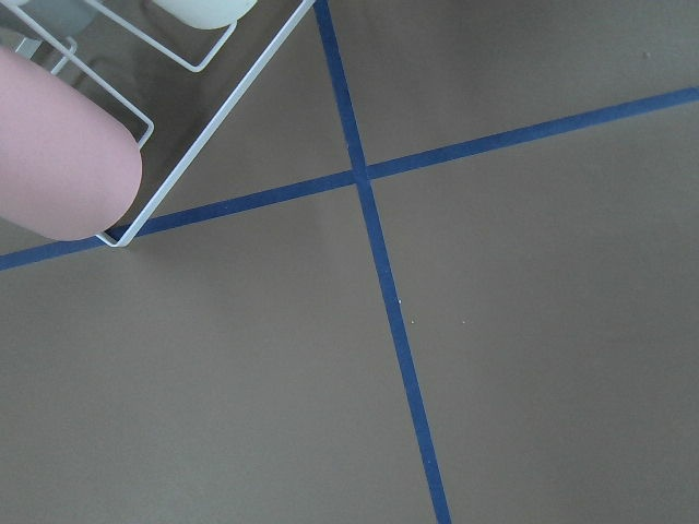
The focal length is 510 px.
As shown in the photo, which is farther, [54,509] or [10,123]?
[54,509]

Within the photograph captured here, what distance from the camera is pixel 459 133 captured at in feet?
1.128

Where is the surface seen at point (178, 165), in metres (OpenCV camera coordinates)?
(-0.116, -0.067, 0.343)

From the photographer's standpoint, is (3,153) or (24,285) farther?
(24,285)

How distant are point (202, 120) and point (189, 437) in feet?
0.718

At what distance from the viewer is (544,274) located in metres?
0.348

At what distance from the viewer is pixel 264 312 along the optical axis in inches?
13.80

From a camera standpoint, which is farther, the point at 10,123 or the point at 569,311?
the point at 569,311

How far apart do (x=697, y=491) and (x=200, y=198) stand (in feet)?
1.325

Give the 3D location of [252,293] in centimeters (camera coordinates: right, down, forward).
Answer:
(-6.7, 1.9, 35.0)

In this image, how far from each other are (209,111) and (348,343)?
0.184 meters

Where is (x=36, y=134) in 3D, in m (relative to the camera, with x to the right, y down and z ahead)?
(-0.138, -0.057, 0.222)

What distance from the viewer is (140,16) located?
1.112ft

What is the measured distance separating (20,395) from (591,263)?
407 millimetres

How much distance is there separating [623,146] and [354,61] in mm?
191

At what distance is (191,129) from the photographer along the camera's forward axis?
344 mm

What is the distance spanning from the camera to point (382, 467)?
35.6cm

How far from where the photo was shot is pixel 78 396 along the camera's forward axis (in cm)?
35.4

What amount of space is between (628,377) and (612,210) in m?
0.116

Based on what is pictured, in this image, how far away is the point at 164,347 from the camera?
1.154ft

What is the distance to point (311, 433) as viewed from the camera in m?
0.355
